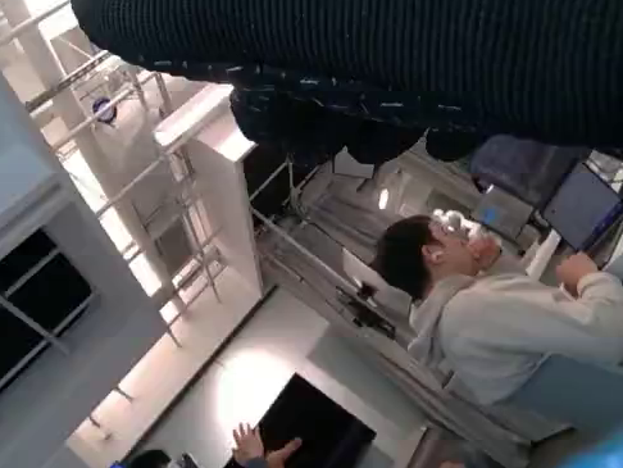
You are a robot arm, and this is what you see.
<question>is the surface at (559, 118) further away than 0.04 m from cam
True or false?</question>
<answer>true</answer>
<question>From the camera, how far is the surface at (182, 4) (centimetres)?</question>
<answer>7.5 cm</answer>
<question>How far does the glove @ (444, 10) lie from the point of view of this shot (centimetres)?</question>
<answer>6.0 cm</answer>
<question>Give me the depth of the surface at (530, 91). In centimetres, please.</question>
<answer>6.1 cm</answer>
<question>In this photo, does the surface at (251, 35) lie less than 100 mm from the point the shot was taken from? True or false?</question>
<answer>true</answer>
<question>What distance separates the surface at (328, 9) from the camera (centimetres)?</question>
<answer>6.6 cm</answer>
